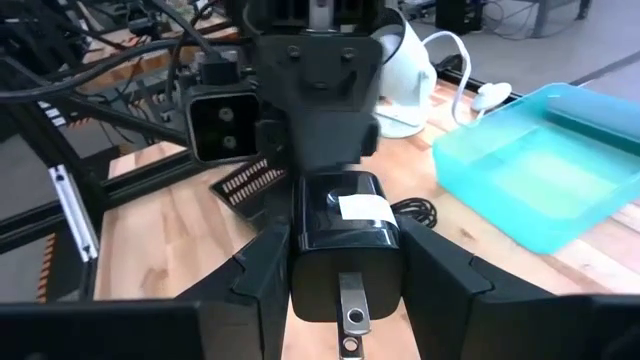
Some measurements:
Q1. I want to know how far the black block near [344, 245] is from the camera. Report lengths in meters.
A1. 0.087 m

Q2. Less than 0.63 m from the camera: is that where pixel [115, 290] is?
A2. yes

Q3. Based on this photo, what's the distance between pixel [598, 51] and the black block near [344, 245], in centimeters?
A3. 329.3 cm

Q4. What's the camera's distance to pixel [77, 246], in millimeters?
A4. 490 mm

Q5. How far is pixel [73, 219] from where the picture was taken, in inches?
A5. 19.1 in

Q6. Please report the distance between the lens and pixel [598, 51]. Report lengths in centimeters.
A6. 242.6 cm

